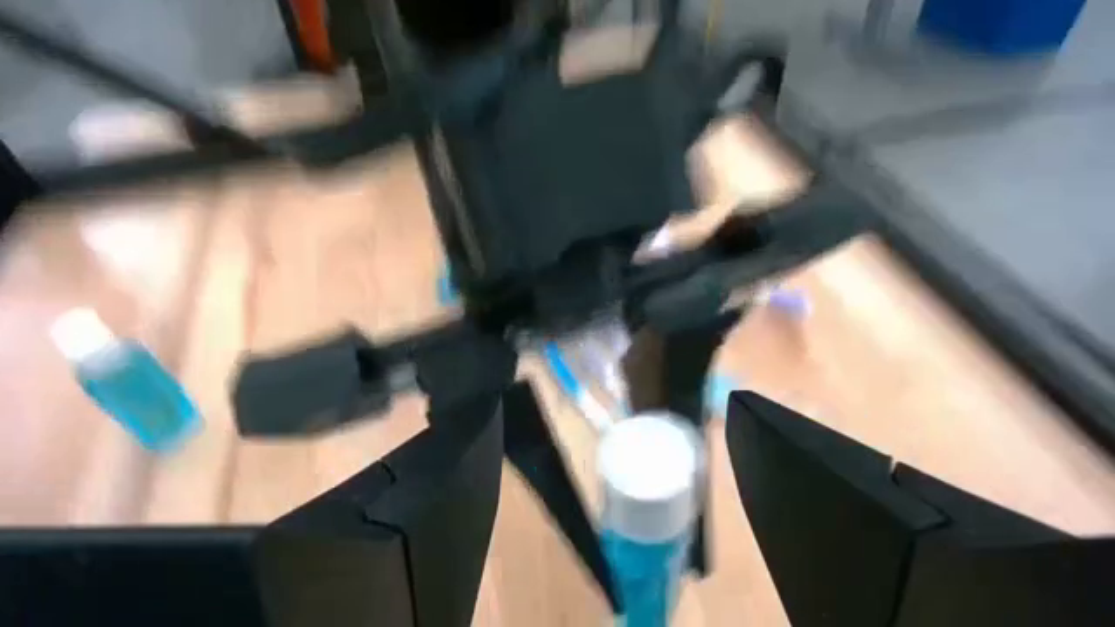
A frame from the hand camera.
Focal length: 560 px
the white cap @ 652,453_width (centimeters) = 2.2
